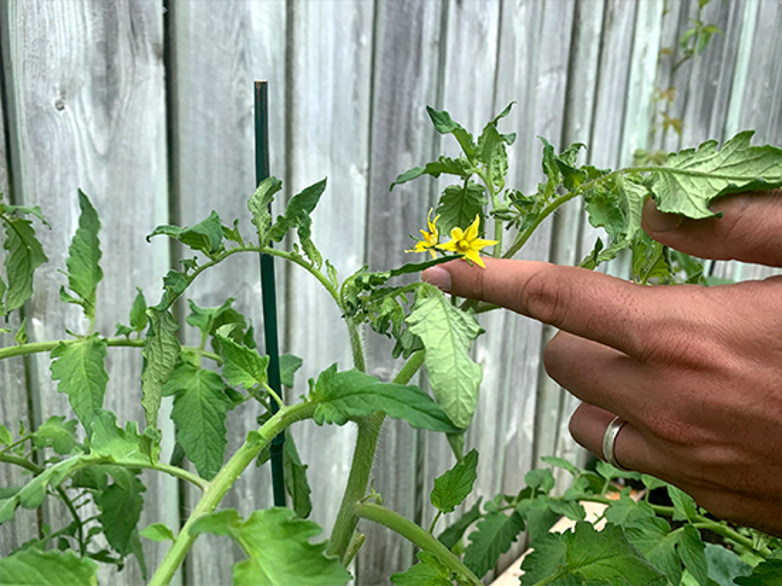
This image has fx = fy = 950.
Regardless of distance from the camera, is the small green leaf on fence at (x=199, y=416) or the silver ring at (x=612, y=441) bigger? small green leaf on fence
